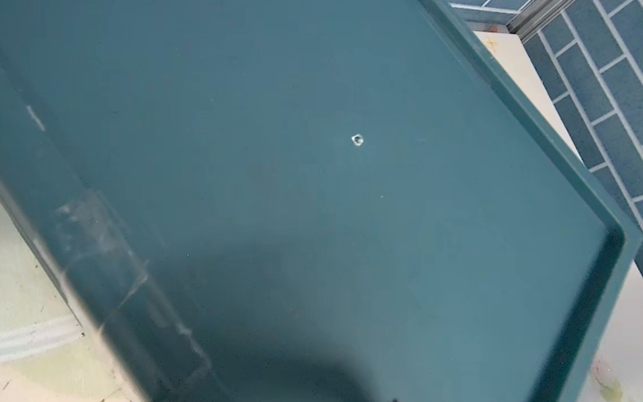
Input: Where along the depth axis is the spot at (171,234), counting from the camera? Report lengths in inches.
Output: 3.5 inches
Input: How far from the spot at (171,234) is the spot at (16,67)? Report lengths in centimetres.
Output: 5.8 centimetres
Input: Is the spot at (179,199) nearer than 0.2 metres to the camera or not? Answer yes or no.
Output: Yes
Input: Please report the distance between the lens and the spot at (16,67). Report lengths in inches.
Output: 3.5 inches
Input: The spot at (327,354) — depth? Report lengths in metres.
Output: 0.097 metres
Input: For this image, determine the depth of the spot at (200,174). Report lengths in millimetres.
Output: 101 millimetres
